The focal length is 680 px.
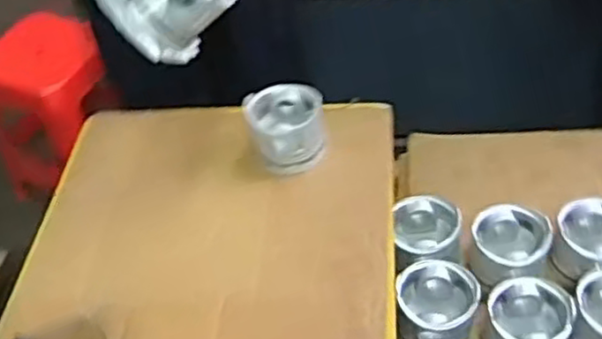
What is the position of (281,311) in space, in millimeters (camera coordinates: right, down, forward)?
(-23, 176, 834)

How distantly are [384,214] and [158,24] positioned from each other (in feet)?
1.209

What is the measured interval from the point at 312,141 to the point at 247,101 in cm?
11.2

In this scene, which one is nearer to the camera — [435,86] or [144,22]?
[144,22]

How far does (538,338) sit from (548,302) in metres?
0.074

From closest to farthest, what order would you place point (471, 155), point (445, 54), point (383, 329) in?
point (383, 329) < point (471, 155) < point (445, 54)

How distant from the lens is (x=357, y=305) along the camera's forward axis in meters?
0.821

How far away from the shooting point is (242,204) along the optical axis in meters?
0.964

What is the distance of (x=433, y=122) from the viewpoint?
4.672 ft

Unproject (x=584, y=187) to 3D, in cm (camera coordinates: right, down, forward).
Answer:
(44.4, 2.9, 104.1)

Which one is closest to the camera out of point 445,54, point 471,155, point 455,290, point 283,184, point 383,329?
point 383,329

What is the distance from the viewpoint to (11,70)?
1832 mm

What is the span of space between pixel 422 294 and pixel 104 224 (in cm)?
44.9

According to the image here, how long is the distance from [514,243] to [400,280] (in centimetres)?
19.6

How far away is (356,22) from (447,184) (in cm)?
46.4

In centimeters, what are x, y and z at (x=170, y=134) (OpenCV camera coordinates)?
(-20.1, -5.2, 108.5)

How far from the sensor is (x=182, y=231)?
3.087ft

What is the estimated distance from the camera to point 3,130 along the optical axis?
1868 mm

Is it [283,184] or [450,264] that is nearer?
[450,264]

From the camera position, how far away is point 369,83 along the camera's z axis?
142.8cm

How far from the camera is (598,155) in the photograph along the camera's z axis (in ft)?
3.478

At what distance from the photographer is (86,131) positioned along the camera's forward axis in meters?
1.094

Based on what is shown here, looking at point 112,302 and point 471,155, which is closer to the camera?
point 112,302
